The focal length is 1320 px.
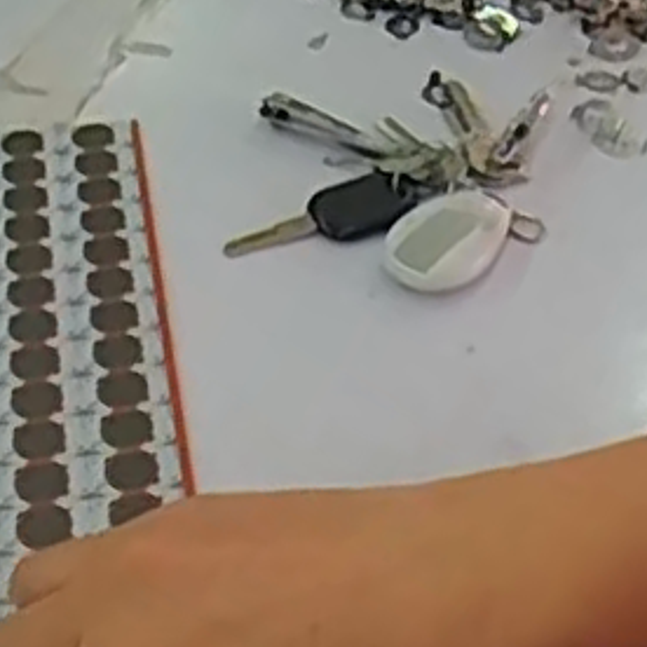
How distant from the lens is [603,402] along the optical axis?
471 mm

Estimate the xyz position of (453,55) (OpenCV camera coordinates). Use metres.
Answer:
(0.059, -0.122, 0.608)

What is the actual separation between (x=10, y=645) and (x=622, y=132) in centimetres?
35.8

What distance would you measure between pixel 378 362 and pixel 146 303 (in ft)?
0.293

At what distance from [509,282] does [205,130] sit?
6.05 inches

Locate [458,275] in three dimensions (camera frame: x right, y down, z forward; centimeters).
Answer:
(5.0, -1.8, 50.1)

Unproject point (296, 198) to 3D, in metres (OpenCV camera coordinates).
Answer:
(-0.011, -0.051, 0.536)

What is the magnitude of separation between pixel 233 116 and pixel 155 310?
0.408 ft

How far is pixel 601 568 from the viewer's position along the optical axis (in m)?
0.309

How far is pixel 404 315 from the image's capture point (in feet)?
1.618

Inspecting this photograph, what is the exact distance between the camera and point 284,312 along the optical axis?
0.496 meters

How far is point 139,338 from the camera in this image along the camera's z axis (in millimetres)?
479

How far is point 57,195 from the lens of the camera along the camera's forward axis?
533mm

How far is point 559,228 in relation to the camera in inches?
20.94

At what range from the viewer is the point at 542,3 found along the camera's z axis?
2.102ft

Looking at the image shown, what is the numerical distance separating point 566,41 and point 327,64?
0.113 metres

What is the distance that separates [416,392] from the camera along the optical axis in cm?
47.6
